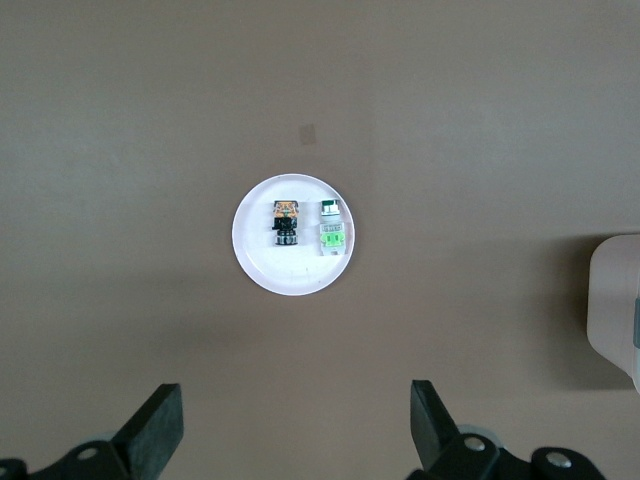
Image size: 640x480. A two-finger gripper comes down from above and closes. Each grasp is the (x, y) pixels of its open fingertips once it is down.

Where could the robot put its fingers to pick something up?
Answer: [[268, 222], [304, 222]]

